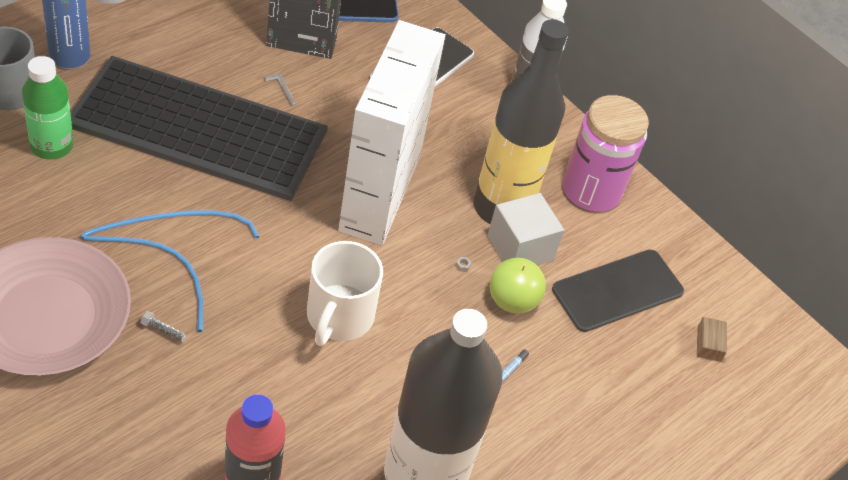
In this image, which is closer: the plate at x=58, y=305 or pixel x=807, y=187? plate at x=58, y=305
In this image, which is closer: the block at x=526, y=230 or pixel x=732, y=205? block at x=526, y=230
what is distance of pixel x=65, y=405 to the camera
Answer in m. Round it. 1.3
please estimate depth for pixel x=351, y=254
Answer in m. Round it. 1.4
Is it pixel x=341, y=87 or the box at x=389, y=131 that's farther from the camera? pixel x=341, y=87
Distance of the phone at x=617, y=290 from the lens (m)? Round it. 1.5
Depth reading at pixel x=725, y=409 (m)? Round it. 1.5
